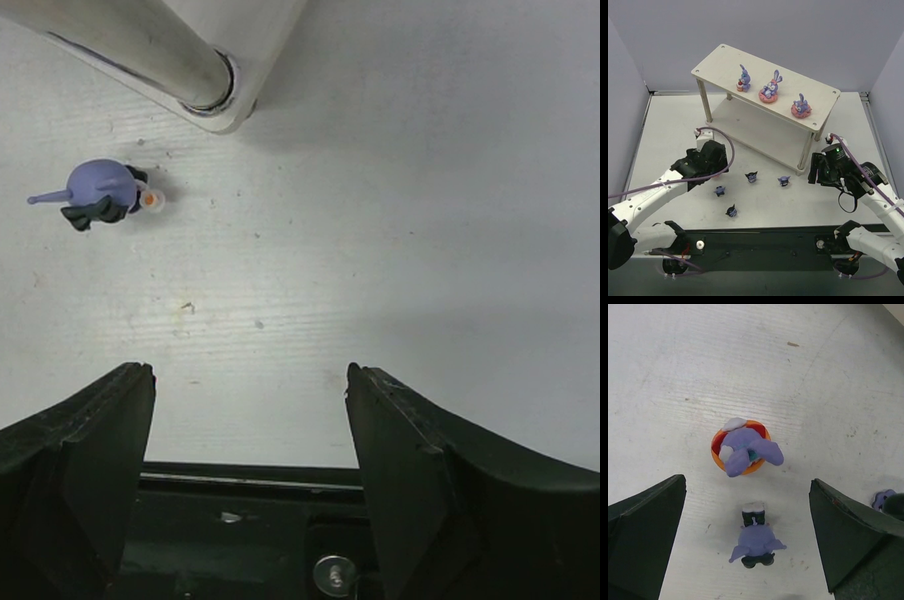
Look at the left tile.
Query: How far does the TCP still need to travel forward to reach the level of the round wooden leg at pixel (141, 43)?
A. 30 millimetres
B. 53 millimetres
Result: B.
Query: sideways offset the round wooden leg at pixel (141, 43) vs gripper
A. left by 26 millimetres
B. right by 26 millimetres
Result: A.
